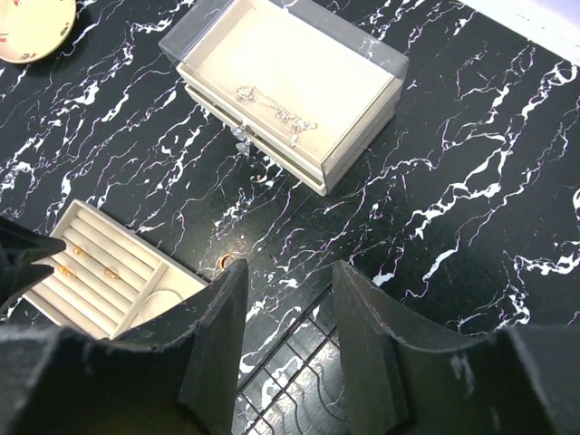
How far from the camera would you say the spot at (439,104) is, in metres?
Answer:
The depth is 0.430 metres.
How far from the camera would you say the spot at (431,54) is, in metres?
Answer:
The depth is 0.446 metres.
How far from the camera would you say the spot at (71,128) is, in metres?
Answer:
The depth is 0.508 metres.
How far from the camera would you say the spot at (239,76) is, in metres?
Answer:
The depth is 0.432 metres.
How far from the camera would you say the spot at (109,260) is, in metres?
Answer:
The depth is 0.439 metres.
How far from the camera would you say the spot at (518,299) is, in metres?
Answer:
The depth is 0.371 metres.
